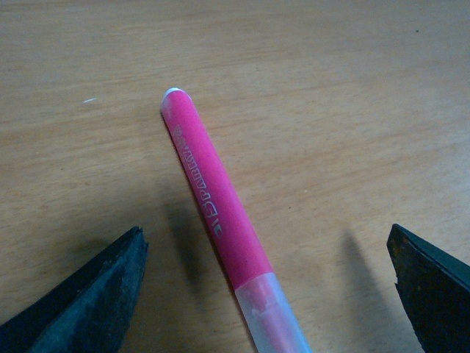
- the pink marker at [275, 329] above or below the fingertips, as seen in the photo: below
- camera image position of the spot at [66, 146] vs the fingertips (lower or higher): higher
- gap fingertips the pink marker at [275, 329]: 0.03m
